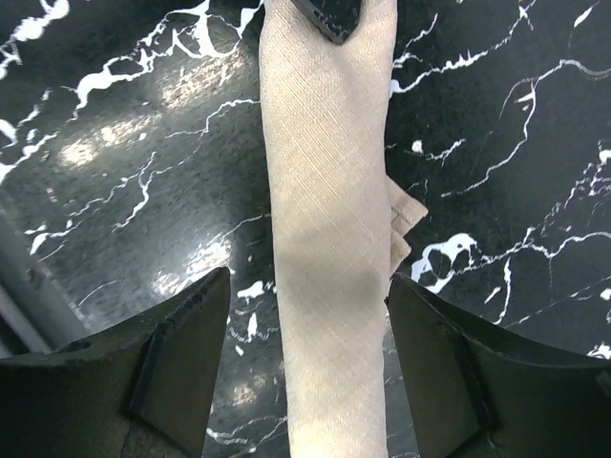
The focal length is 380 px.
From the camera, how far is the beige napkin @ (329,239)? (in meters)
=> Maybe 0.155 meters.
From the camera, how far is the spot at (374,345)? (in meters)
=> Maybe 0.167 meters.
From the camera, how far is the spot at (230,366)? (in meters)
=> Maybe 0.206 meters.
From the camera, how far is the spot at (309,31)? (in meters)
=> Maybe 0.137 meters.
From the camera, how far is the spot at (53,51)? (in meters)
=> Maybe 0.168 meters.
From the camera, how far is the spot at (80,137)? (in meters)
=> Maybe 0.177 meters.
